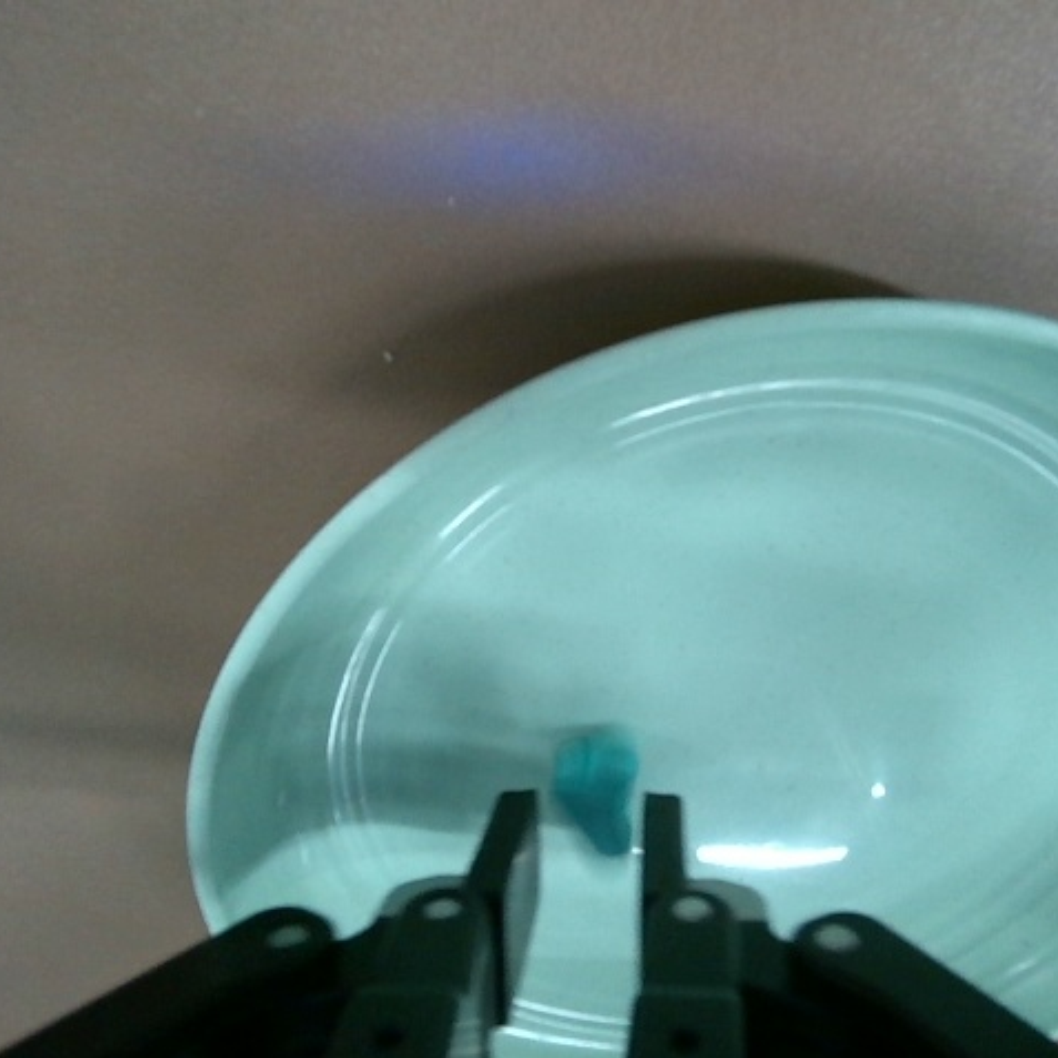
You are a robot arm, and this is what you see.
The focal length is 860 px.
is the green plate @ (823, 644) left or right of the small teal letter in this picture?
Answer: right
is the small teal letter too wide for a gripper opening of 2.9 centimetres?
Answer: no
